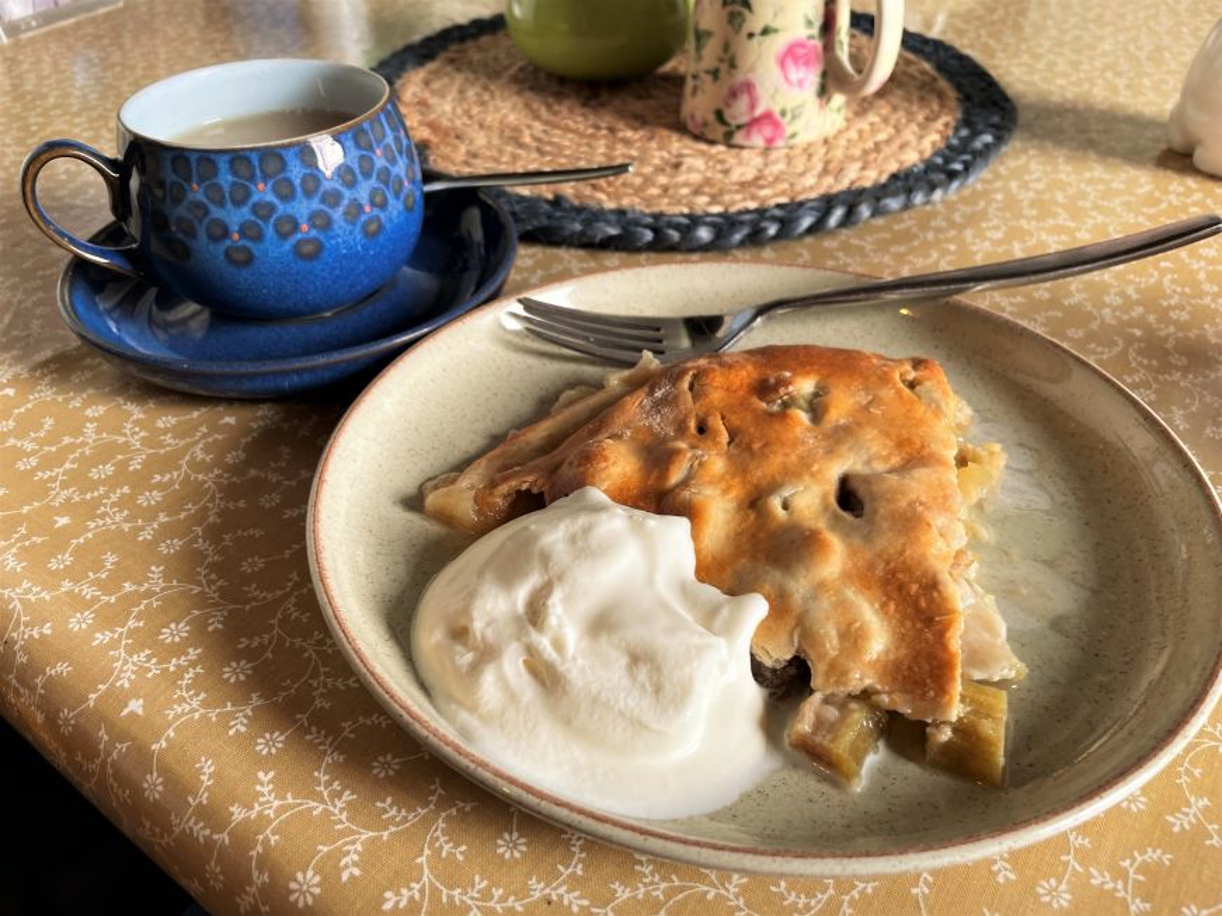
### Estimate how far from the lens the chunk of cooked rhubarb at x=971, y=737 is. Reply in plain English.
Estimated at 41.3 centimetres.

### How far from the camera would you say the woven jute placemat at x=681, y=166 is? Reply in plain English.
The depth is 69.3 centimetres.

### How far does the blue ceramic teacup at x=254, y=187 lie from the point of view of this shot? Reply in plain English.
About 51.9 centimetres from the camera.

### Depth check: which is nearer the camera, the slice of rhubarb pie at x=799, y=528 or the blue saucer at x=291, y=345? Reply in plain English.
The slice of rhubarb pie, by the look of it.

### Judging from the image, how far is the blue saucer at x=291, y=345 from the slice of rhubarb pie at x=799, y=528? Reply in plain English.
It's about 20.4 centimetres.

### At what distance from the camera does pixel x=721, y=394 appear? Reply in plain English.
Roughly 48.9 centimetres from the viewpoint.

### What is the distance between the camera and pixel x=902, y=488? Reply in plain English.
Close to 45.2 centimetres.

### Work out how far pixel x=929, y=446 is from the camera's viewpoint. Reply in plain English.
I'd estimate 47.0 centimetres.

